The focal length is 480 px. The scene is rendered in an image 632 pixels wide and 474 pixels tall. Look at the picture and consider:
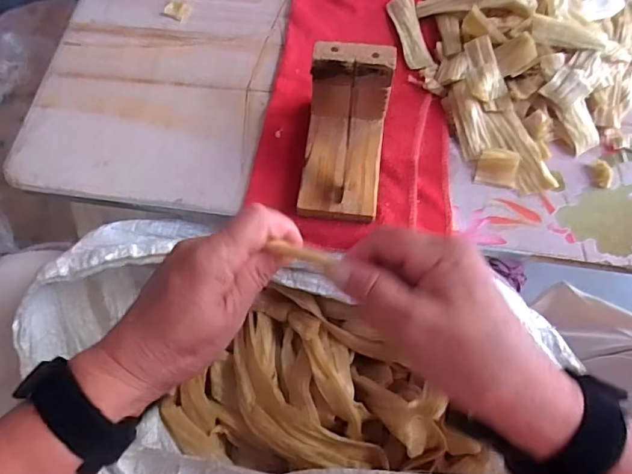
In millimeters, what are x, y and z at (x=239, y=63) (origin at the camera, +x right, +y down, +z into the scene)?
(-70, -160, 443)

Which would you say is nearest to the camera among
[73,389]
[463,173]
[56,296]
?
[73,389]

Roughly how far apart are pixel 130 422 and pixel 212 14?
0.377m

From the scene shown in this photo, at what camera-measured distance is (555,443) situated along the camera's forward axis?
0.697 feet

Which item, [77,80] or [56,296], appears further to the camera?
[77,80]

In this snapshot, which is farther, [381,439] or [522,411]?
[381,439]

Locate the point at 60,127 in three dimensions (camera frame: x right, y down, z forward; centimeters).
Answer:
(-22.1, -9.5, 41.6)

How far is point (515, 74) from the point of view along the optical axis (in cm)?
40.8

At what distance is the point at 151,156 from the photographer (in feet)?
1.333

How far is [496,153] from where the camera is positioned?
39.2 cm

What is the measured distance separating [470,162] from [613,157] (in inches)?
4.72

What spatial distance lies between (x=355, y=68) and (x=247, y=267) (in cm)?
16.4

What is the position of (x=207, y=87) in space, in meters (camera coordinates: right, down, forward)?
(-0.098, -0.135, 0.433)

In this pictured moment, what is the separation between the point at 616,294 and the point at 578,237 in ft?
1.910

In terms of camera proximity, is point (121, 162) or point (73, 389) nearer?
point (73, 389)

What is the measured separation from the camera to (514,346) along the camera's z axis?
0.714 ft

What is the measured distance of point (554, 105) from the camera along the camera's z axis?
15.73 inches

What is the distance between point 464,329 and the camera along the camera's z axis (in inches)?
8.50

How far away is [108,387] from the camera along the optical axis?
0.253 metres

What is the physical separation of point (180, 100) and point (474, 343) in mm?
332

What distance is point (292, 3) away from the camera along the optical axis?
0.459 meters

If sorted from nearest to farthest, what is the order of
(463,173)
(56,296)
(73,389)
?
1. (73,389)
2. (56,296)
3. (463,173)

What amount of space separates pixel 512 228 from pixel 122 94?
13.88 inches
